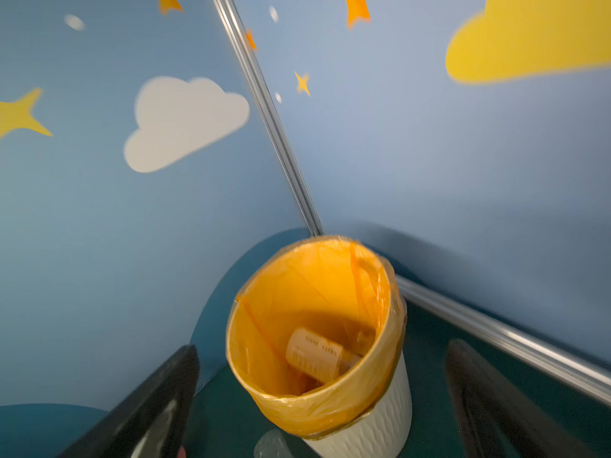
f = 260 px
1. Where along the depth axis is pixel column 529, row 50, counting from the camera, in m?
It's about 0.240 meters away.
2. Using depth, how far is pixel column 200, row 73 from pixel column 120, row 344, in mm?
584 millimeters
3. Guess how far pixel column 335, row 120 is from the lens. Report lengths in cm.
About 50.5 centimeters.
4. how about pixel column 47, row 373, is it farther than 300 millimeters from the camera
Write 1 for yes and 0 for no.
1
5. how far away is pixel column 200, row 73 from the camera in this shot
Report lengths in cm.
Close to 54.1 centimeters.
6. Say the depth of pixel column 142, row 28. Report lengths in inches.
Roughly 18.5 inches.
